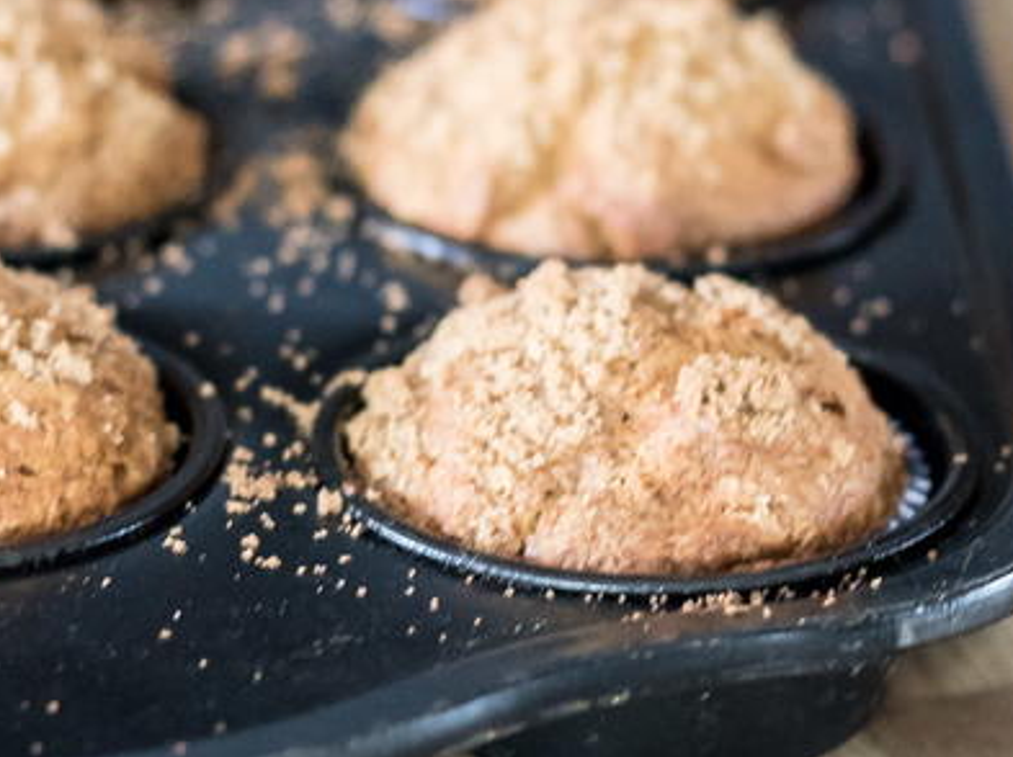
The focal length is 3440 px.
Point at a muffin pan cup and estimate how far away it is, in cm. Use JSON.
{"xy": [733, 258], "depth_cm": 46.2}
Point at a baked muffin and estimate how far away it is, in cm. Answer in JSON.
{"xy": [630, 428], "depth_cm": 40.5}
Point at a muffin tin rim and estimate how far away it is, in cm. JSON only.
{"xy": [743, 580], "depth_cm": 38.7}
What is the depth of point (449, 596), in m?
0.390
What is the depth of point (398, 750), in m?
0.366
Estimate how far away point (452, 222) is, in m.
0.467
